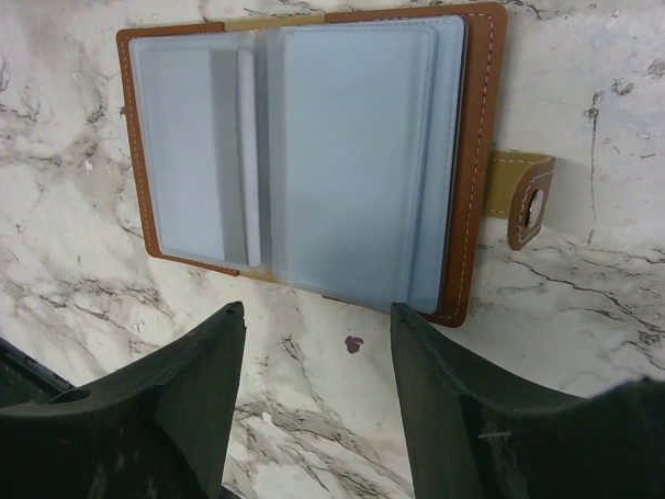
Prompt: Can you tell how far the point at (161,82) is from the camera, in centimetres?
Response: Around 18 cm.

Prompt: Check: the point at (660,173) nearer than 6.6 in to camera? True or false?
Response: True.

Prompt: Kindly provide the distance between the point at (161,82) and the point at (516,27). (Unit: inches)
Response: Around 5 in.

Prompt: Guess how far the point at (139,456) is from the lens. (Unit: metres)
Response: Around 0.07 m.

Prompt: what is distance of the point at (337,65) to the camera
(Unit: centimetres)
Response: Around 14 cm.

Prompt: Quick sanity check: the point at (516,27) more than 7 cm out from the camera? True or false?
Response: True.

